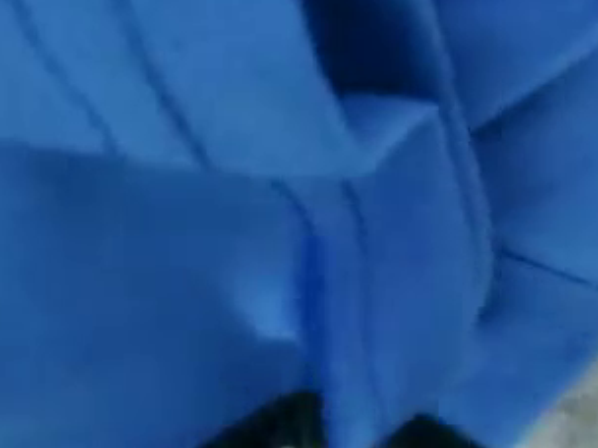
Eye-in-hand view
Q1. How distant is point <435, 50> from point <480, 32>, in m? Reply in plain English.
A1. roughly 0.007 m

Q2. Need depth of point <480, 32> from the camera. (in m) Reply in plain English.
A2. I'd estimate 0.110 m.

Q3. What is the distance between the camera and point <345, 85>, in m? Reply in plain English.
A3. 0.112 m.

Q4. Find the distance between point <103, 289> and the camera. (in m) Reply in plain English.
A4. It's roughly 0.122 m from the lens.

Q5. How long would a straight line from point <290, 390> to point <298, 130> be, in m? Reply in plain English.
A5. That's roughly 0.041 m.

